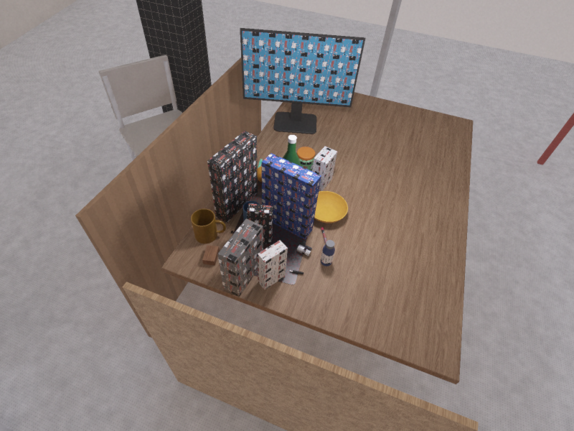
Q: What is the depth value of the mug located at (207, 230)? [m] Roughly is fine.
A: 1.3 m
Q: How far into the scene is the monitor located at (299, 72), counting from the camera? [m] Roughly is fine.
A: 1.7 m
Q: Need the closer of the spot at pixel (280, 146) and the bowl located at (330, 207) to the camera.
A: the bowl located at (330, 207)
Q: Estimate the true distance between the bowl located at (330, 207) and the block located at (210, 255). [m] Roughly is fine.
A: 0.5 m
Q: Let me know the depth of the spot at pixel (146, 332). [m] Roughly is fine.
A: 1.9 m
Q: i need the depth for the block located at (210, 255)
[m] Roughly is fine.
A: 1.3 m
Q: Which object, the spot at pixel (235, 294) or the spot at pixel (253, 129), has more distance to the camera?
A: the spot at pixel (253, 129)
